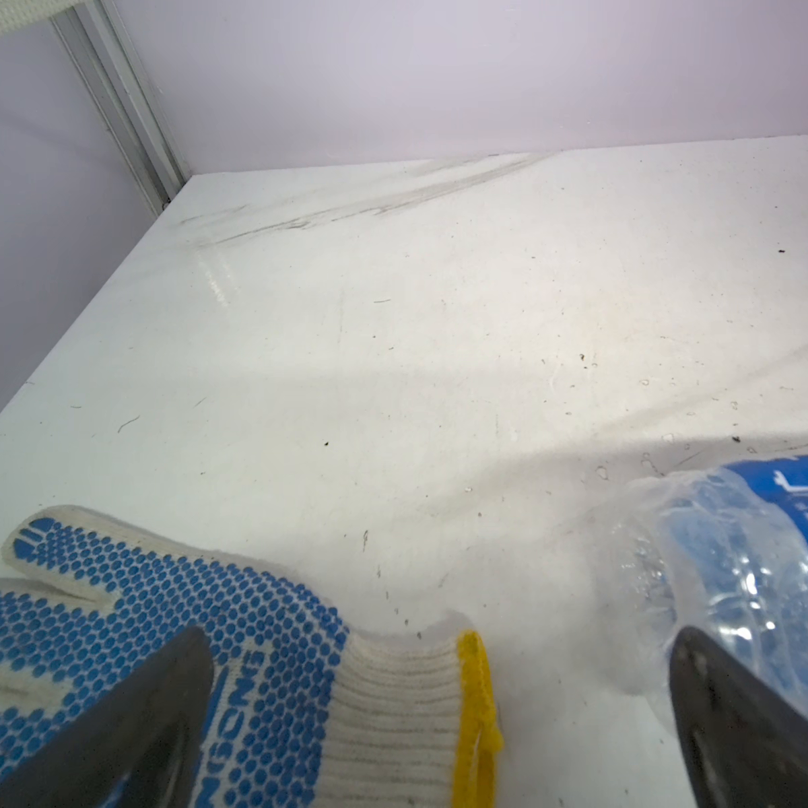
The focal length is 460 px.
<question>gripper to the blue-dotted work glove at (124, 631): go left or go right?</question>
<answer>Left</answer>
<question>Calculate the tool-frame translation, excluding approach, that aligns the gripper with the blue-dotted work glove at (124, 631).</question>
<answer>Left: 10.9 cm, down: 5.0 cm</answer>
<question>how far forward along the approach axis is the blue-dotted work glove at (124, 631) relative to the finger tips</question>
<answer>Approximately 4.6 cm</answer>
